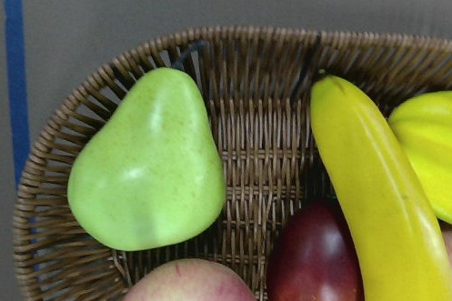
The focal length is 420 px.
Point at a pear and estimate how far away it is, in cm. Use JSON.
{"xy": [145, 188], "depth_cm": 18.6}
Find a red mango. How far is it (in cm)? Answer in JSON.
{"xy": [314, 278], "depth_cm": 20.6}
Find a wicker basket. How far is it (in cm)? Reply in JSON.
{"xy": [253, 74], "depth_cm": 22.6}
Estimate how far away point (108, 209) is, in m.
0.19
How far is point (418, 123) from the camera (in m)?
0.21
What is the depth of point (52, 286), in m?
0.23
